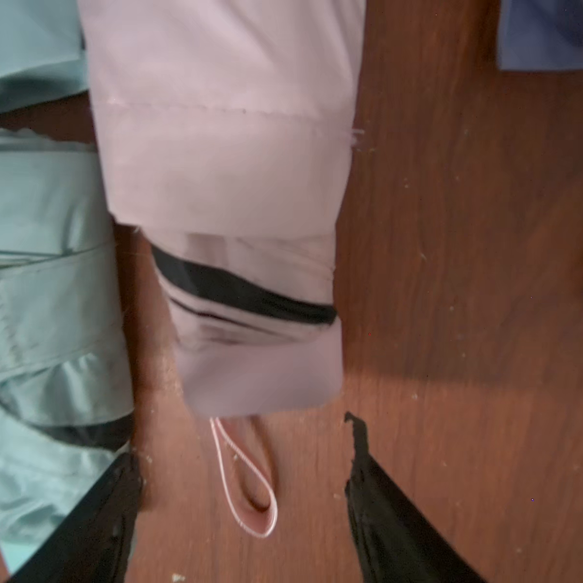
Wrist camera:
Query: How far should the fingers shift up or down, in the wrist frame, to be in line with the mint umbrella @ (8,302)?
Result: up 4.3 cm
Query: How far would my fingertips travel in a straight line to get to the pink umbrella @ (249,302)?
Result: 4.8 cm
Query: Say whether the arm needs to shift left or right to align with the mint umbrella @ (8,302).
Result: left
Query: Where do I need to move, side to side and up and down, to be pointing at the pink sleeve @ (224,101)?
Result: left 0.6 cm, up 9.0 cm
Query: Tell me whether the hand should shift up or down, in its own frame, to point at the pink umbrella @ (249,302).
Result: up
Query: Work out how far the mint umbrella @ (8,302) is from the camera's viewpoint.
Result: 9.2 cm
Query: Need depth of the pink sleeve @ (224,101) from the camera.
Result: 6.9 cm
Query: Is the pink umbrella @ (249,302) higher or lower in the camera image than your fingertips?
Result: higher
